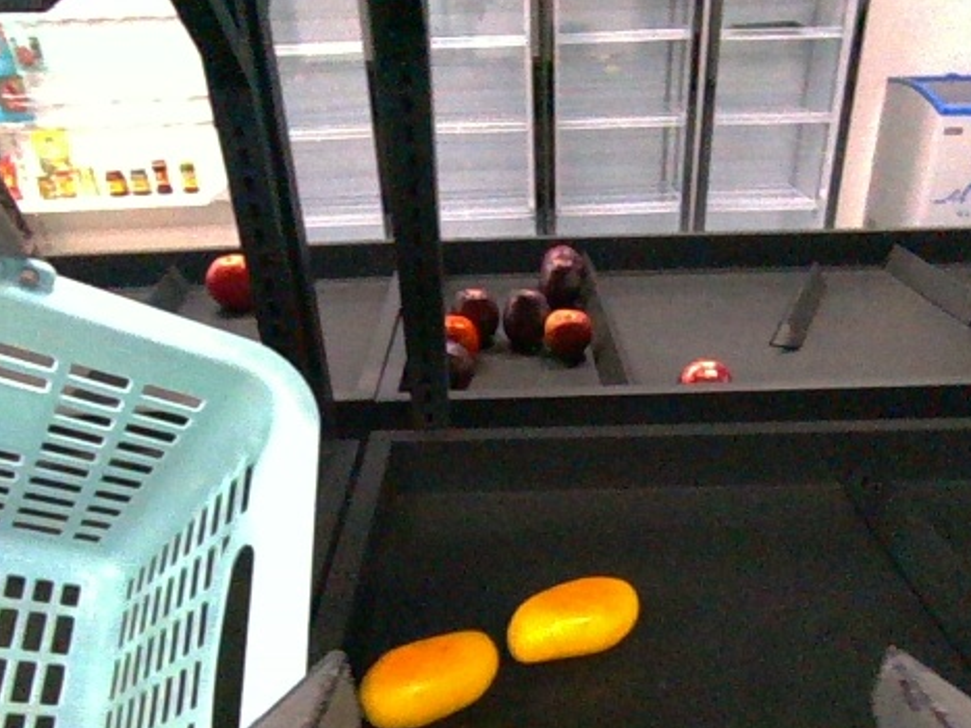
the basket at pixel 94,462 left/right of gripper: Left.
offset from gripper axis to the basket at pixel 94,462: Left by 22.4 centimeters, then down by 12.2 centimeters.
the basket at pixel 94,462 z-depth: 40.5 centimeters.
